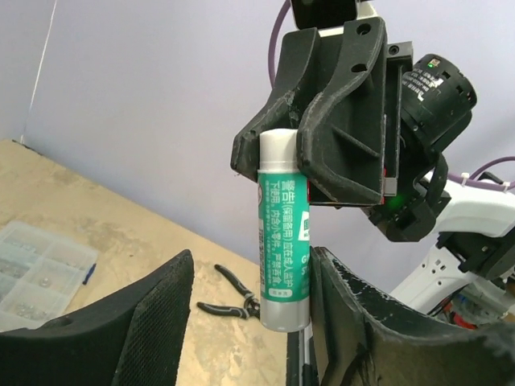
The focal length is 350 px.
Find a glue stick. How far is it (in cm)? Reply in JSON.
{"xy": [282, 181], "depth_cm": 12.1}
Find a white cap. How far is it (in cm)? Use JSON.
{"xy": [279, 138], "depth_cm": 12.2}
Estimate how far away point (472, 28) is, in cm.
61.9
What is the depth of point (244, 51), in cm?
67.3
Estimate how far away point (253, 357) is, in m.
0.611
